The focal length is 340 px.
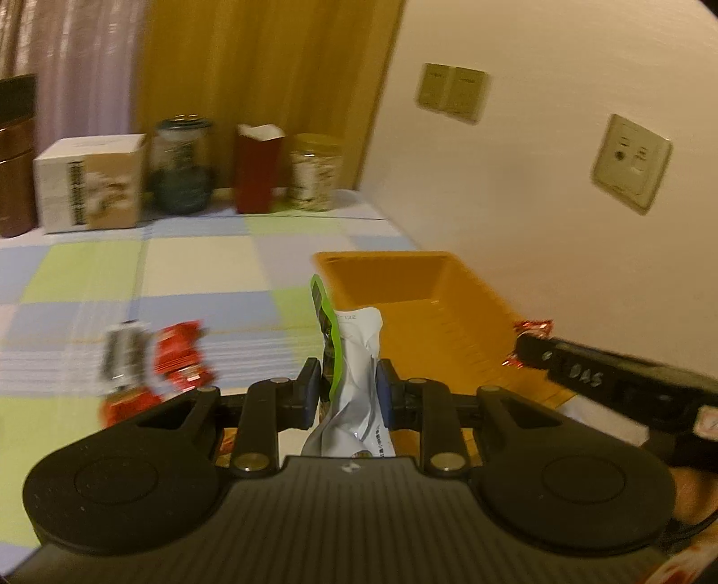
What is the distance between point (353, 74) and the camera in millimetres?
622

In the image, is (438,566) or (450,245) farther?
(450,245)

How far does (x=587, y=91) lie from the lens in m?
0.282

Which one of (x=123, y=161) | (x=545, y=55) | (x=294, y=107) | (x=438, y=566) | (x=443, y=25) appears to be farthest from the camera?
(x=294, y=107)

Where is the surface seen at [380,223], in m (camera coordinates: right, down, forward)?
(0.061, -0.123, 0.669)

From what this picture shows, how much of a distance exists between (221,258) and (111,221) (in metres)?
0.216

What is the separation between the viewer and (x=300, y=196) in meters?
0.629

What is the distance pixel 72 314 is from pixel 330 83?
62.7 cm

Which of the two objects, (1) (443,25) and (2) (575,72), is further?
(1) (443,25)

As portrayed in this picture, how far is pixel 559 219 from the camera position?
0.357 m

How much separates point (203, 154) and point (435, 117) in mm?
412

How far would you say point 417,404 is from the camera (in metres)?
0.098

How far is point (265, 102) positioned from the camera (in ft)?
1.933

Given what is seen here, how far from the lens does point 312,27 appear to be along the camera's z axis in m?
0.524

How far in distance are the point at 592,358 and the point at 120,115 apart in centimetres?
76.0

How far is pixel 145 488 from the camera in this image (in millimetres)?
45

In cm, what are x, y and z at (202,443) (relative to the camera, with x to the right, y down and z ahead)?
(-3.6, 3.9, 7.0)

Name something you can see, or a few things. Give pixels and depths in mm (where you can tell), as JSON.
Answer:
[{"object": "brown canister", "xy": [16, 175]}, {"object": "white box", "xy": [90, 184], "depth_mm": 392}, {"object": "orange bin", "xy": [431, 288], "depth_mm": 468}, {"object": "candy", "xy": [532, 327]}, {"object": "red carton", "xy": [258, 169], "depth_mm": 538}]
